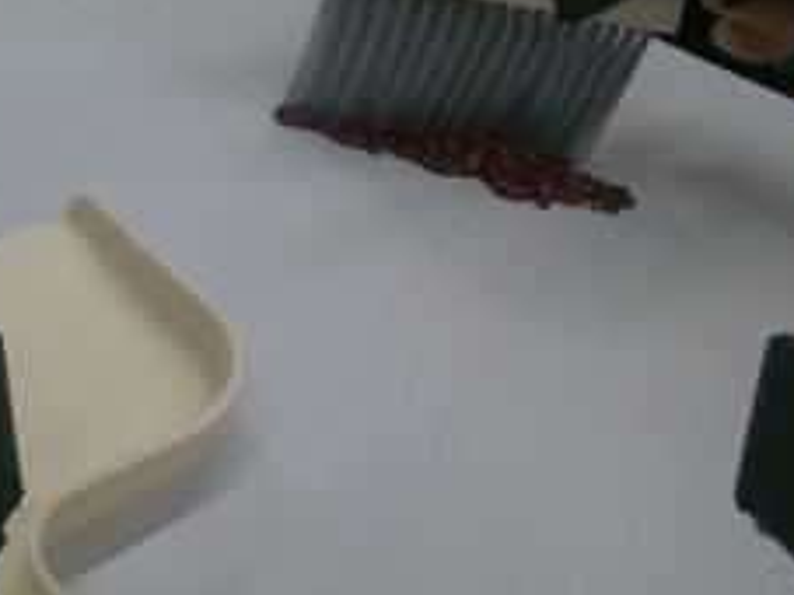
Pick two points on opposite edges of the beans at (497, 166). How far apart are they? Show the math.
Actual span: about 16.8 cm
Endpoints: (280, 105), (633, 205)
Span in pixels = sqrt((633 - 280)^2 + (205 - 105)^2) = 367 px
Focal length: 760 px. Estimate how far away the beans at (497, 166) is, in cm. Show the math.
Distance = focal length * actual span / span in pixels = 760 * 16.8 / 367 = 34.8 cm
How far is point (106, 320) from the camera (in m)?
0.215
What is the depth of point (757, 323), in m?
0.297
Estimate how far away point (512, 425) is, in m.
0.221
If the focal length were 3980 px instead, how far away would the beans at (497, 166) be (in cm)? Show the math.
Distance = focal length * actual span / span in pixels = 3980 * 16.8 / 367 = 182.2 cm
